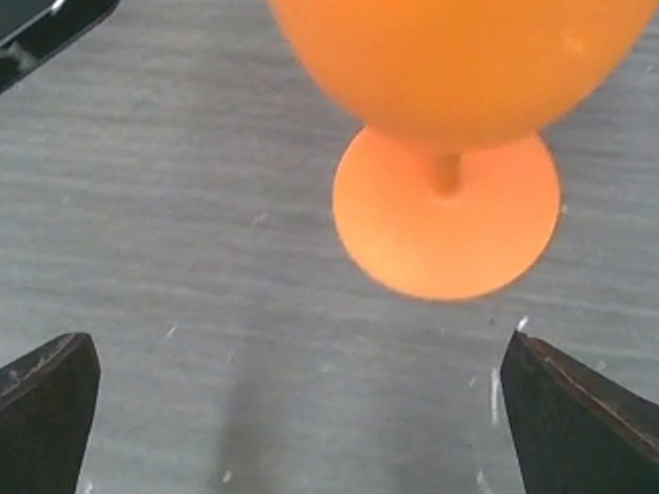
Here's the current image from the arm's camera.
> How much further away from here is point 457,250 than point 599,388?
144 millimeters.
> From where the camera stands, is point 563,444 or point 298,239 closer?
Point 563,444.
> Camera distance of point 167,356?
256 millimeters.
